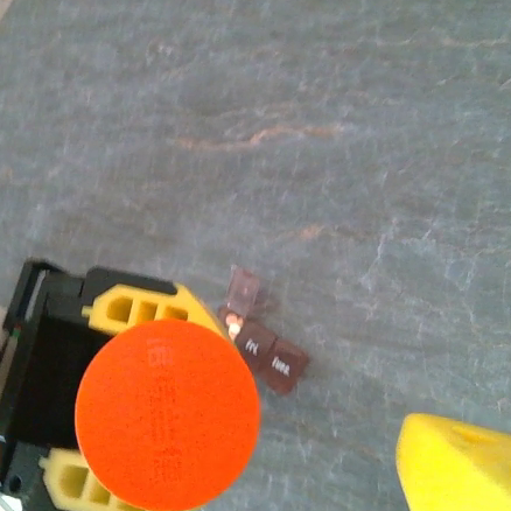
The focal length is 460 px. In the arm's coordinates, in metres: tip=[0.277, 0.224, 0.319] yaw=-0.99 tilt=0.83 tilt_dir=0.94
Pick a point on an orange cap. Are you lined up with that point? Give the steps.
Orange cap: at (167, 414)
Spot straight below the gripper: (240, 428)
Gap right in the picture ≈ -0.018 m
Gap up in the picture ≈ 0.003 m
Picture right, in the arm's axes = (cos(yaw), sin(yaw)) = (cos(-0.99), sin(-0.99)) = (0.549, -0.836)
Picture up, in the arm's axes = (-sin(yaw), cos(yaw)) = (0.836, 0.549)
Move = gap right · picture right + gap up · picture up = -0.018 · (0.549, -0.836) + 0.003 · (0.836, 0.549) = (-0.007, 0.017) m
Goal = tip + move = (0.277, 0.224) + (-0.007, 0.017) = (0.270, 0.241) m
Length of the move = √((-0.007)² + 0.017²) = 0.018 m
Lined up (within 0.02 m)? 0.018 < 0.02, so yes
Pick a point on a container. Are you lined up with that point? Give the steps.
Container: at (273, 355)
Spot straight below the gripper: (240, 428)
Gap right in the picture ≈ -0.041 m (measured parallel to the ground, though from here the point appears right of the landing spot)
Gap up in the picture ≈ 0.046 m
Picture right, in the arm's axes = (cos(yaw), sin(yaw)) = (cos(-0.99), sin(-0.99)) = (0.549, -0.836)
Picture up, in the arm's axes = (-sin(yaw), cos(yaw)) = (0.836, 0.549)
Move = gap right · picture right + gap up · picture up = -0.041 · (0.549, -0.836) + 0.046 · (0.836, 0.549) = (0.016, 0.060) m
Goal = tip + move = (0.277, 0.224) + (0.016, 0.060) = (0.293, 0.284) m
Length of the move = √(0.016² + 0.060²) = 0.062 m
Lined up (within 0.02 m)? 0.062 ≥ 0.02, so no
